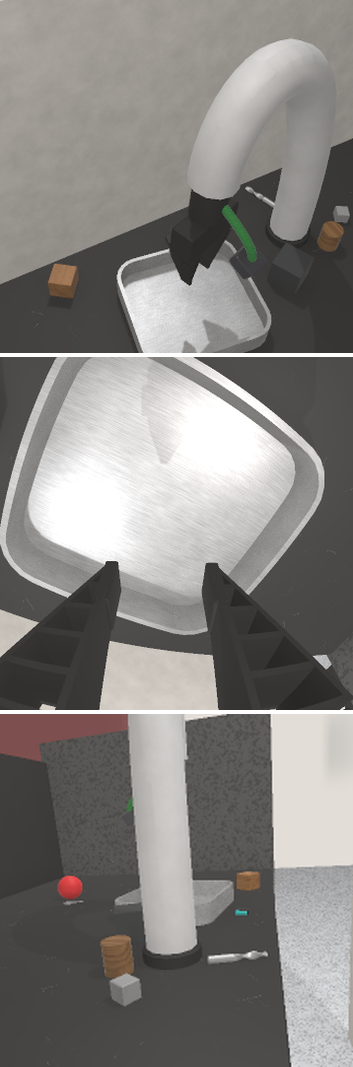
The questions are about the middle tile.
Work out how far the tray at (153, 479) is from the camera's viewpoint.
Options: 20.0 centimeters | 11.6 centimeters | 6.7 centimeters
20.0 centimeters

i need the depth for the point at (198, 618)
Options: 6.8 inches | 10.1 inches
10.1 inches

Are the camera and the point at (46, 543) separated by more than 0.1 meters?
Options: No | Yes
Yes

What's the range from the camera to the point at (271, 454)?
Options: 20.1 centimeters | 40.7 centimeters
20.1 centimeters

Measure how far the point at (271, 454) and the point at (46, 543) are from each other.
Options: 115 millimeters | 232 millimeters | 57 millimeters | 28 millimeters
232 millimeters

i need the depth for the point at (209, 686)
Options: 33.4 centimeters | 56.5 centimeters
56.5 centimeters

